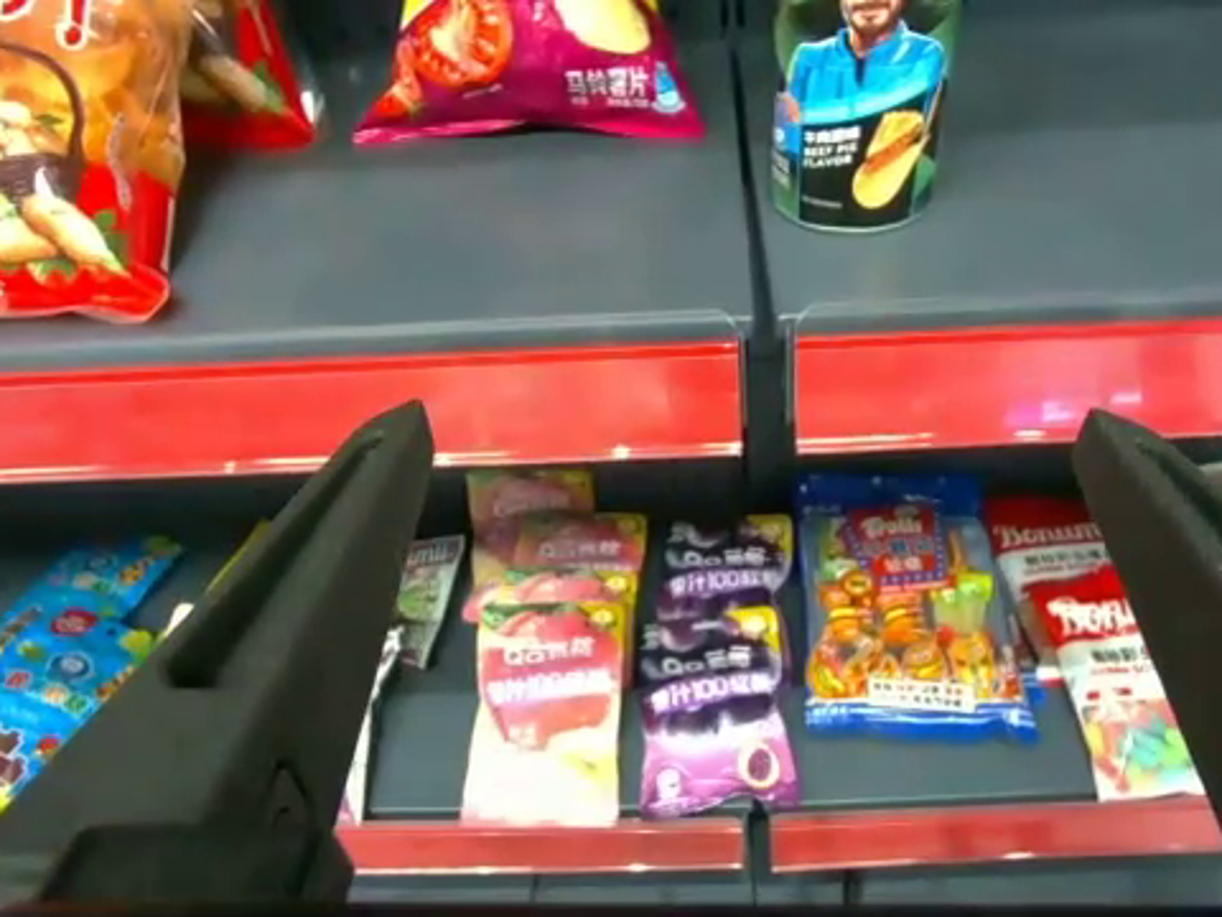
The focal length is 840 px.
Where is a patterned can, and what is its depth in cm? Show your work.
Position in the image: (864, 103)
Edge pixels: (775, 113), (940, 117)
Span in pixels = √((940 − 775)² + (117 − 113)²) = 165 px
True span ≈ 6.0 cm
Distance from the camera = focal length × true span ÷ span in pixels = 840 × 6.0 ÷ 165 = 30.5 cm
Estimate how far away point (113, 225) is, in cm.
30.9
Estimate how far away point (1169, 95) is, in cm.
39.4
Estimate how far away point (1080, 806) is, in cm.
56.7
